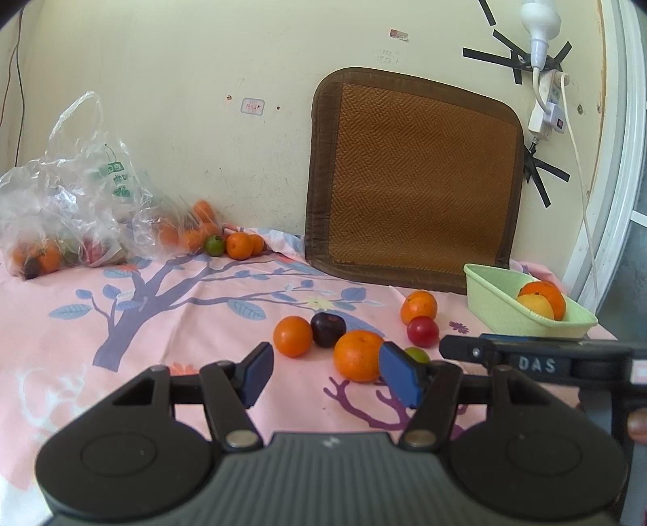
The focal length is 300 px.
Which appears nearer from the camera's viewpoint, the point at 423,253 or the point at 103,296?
the point at 103,296

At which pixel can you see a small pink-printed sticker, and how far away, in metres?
(252, 106), 0.384 metres

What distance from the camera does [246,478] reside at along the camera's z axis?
0.046 metres

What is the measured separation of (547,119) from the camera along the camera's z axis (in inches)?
14.43

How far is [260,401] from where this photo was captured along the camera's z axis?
17.3 centimetres

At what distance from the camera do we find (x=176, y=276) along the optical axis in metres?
0.298

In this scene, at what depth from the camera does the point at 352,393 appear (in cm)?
19.8

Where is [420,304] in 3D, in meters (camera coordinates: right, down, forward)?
(0.088, 0.026, 0.285)

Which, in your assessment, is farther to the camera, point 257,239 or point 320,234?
point 320,234

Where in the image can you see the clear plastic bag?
[77,190]

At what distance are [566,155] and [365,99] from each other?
46.4 centimetres

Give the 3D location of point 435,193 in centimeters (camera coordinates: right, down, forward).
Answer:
(16.9, -13.6, 45.0)

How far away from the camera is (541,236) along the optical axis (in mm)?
532

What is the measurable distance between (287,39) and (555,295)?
0.521m

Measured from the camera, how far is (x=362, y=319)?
0.297m

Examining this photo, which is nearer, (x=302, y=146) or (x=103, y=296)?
(x=103, y=296)

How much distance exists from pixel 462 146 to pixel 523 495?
497 millimetres

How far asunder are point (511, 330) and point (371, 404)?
204 millimetres

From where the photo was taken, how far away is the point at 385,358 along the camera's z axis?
0.130 metres
